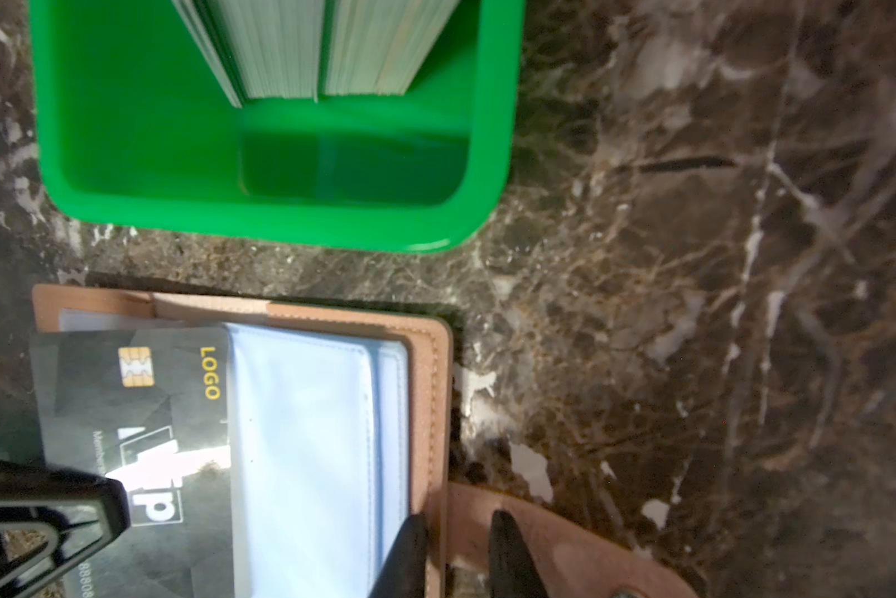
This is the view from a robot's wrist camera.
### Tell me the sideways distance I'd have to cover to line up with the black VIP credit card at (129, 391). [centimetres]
10 cm to the left

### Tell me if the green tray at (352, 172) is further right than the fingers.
no

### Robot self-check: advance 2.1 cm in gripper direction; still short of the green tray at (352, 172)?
yes

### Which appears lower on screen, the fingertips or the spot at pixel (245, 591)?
the spot at pixel (245, 591)

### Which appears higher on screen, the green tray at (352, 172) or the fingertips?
the green tray at (352, 172)

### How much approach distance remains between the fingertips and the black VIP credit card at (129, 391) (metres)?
0.03 m

